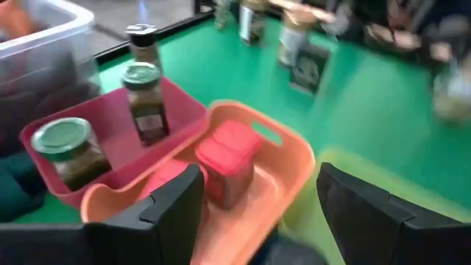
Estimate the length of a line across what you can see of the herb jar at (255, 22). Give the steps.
Actual span ≈ 5.7 cm
Endpoints: (240, 21), (264, 23)
Apparent span = √((264 - 240)² + (23 - 21)²) = 24 px
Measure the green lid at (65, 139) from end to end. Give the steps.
Actual span ≈ 4.6 cm
Endpoints: (31, 139), (87, 139)
Apparent span = 87 - 31 = 56 px
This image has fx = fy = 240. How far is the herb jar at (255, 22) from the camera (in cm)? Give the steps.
Distance = focal length · actual span / apparent span = 240 · 5.7 / 24 = 57.0 cm
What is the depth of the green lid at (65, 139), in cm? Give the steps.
Distance = focal length · actual span / apparent span = 240 · 4.6 / 56 = 19.7 cm
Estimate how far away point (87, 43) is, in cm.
30.4
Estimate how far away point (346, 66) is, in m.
0.551
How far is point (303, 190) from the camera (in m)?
0.314
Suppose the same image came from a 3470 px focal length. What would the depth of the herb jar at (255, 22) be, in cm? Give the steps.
Distance = focal length · actual span / apparent span = 3470 · 5.7 / 24 = 824.1 cm
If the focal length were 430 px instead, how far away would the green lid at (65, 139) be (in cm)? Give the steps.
Distance = focal length · actual span / apparent span = 430 · 4.6 / 56 = 35.3 cm
